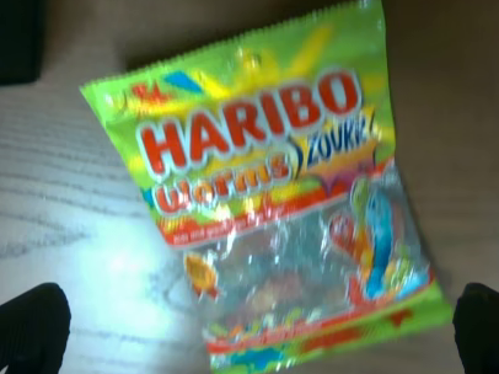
Relative to the gripper's fingertips, the gummy bag located at (247, 126) is positioned 6 mm to the left, 11 mm up and 109 mm forward.
